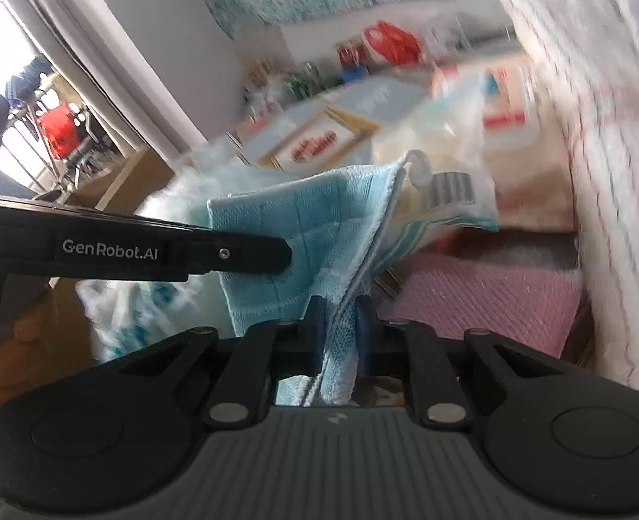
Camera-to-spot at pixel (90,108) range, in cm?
144.6

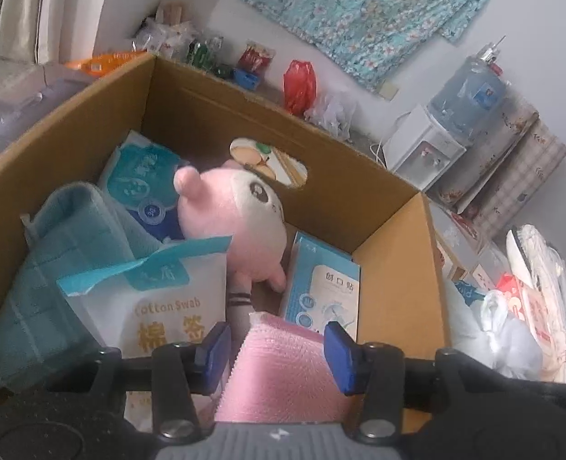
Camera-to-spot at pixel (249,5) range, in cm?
138.6

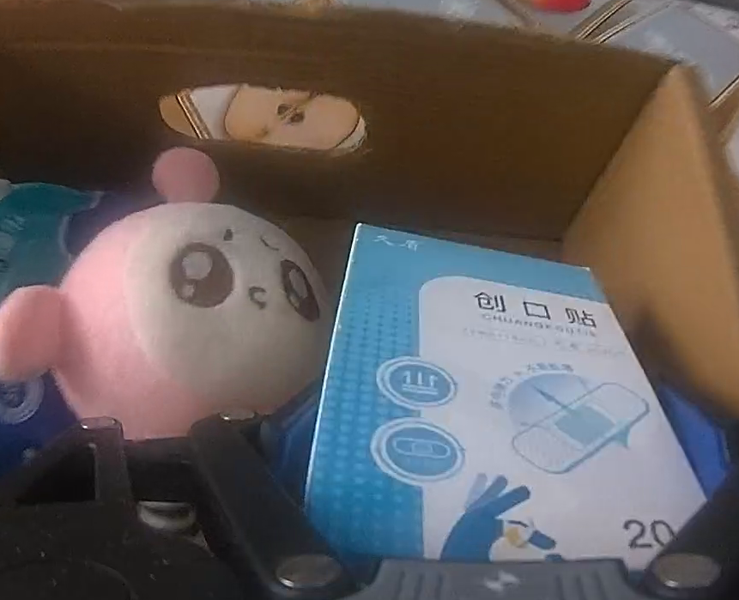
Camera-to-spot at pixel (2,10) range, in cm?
16.6

